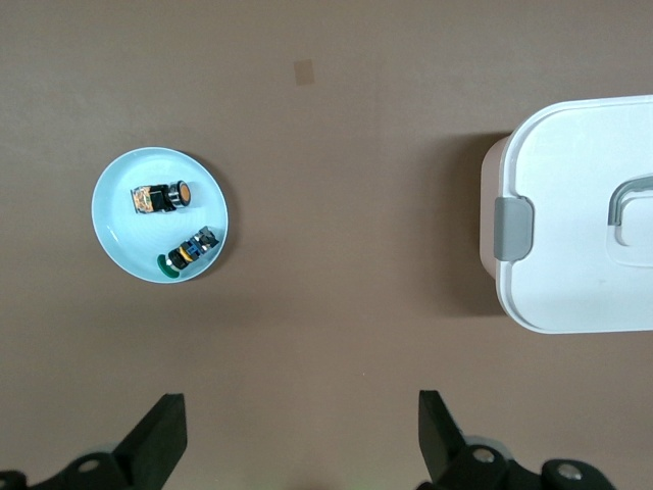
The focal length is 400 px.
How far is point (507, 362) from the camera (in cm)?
59.5
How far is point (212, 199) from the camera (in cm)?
54.3
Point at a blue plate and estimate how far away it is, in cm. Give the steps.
Position in the image: (114, 219)
Opposite edges: (109, 164), (210, 265)
Size in pixels = sqrt((210 - 109)**2 + (265 - 164)**2) = 143 px
Real size ~ 18.9 cm
Depth = focal length * real size / size in pixels = 400 * 18.9 / 143 = 52.9 cm
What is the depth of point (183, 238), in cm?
55.8
